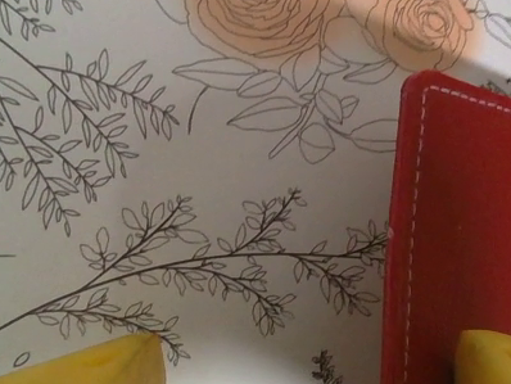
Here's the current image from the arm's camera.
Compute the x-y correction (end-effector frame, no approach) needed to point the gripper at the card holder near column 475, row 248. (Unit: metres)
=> right by 0.035, up by 0.011
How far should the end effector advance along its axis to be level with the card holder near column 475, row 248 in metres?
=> 0.019
